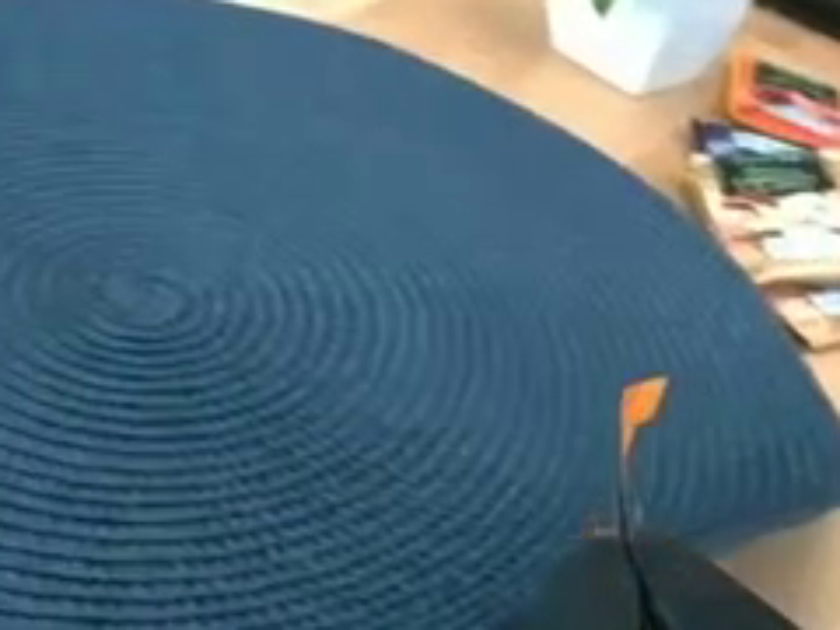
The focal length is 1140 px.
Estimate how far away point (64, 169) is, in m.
0.332
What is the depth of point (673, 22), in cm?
45.4
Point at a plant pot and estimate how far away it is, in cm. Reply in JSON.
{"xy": [649, 47], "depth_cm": 46.3}
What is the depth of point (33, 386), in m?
0.264
